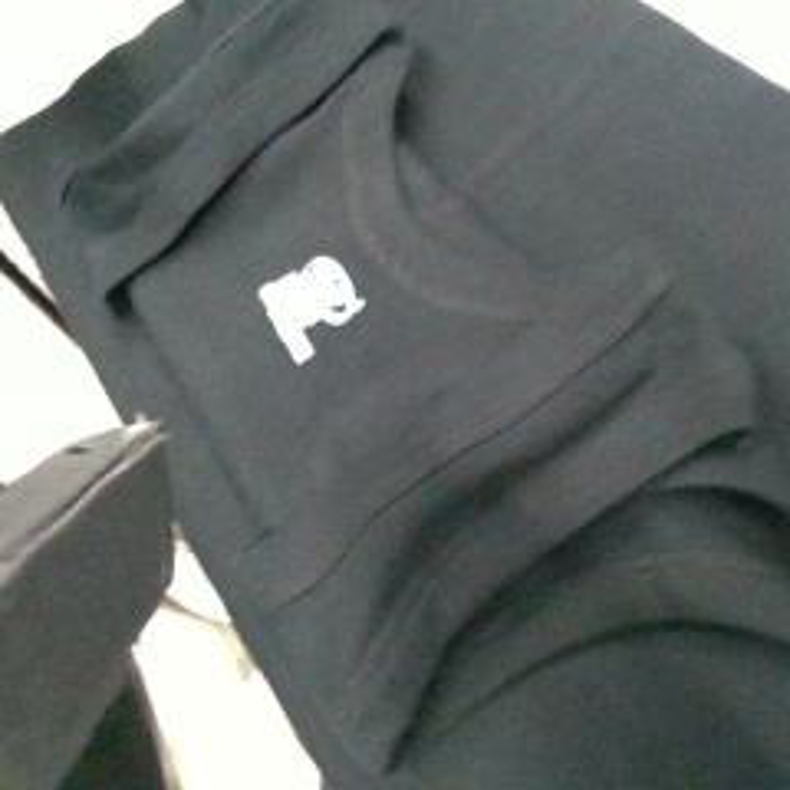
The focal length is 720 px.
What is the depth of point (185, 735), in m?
0.23
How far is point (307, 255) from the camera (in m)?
0.21
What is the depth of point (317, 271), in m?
0.21
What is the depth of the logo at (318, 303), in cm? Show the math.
Actual size ≈ 2.6 cm
Opposite edges: (273, 329), (354, 284)
Apparent size = sqrt((354 - 273)^2 + (329 - 284)^2) = 93 px
Depth = focal length * actual size / apparent size = 720 * 2.6 / 93 = 20.1 cm
